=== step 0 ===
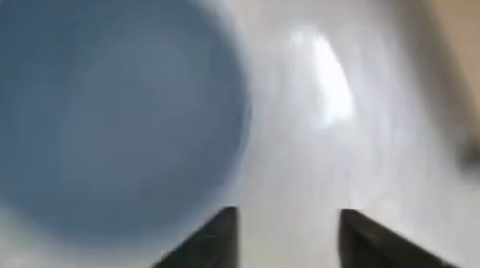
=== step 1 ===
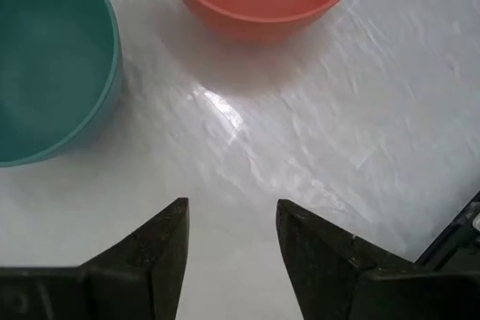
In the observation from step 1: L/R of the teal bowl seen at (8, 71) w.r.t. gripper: left
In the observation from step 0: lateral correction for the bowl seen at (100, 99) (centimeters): left by 11.0
